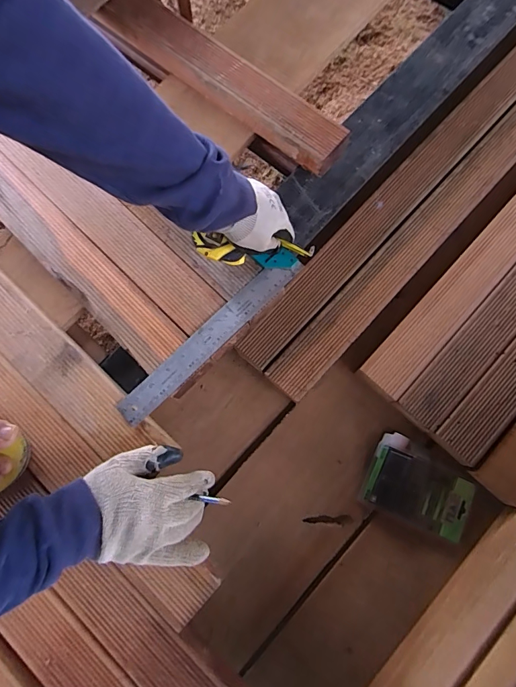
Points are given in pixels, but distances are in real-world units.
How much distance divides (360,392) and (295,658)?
392mm

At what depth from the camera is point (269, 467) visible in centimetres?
61.6

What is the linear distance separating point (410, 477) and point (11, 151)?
2.559ft

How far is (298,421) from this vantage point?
2.086 feet

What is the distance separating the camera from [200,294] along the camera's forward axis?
531 mm

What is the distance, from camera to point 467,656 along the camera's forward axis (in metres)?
0.470

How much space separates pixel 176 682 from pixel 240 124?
30.25 inches

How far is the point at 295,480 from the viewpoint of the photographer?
610 mm

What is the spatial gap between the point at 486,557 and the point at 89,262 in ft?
2.242

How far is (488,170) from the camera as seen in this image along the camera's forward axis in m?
0.685

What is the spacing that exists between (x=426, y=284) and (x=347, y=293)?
0.132 m

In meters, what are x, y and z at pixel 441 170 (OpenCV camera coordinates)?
(0.324, -0.306, 0.692)

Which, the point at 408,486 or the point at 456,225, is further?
the point at 456,225

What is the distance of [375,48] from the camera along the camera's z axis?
180.1cm

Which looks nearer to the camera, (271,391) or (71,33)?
(71,33)

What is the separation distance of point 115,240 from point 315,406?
0.394 metres

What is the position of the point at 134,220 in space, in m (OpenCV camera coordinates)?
(-0.175, -0.175, 0.558)

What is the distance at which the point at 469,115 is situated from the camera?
2.324ft

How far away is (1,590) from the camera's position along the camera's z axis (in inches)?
13.56

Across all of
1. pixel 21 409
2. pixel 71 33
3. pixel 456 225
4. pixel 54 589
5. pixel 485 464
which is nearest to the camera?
pixel 71 33

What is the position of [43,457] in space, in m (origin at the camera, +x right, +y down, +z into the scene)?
(-0.266, 0.142, 0.487)

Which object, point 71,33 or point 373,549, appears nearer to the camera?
point 71,33

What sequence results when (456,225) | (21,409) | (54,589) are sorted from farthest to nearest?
(456,225) > (21,409) > (54,589)
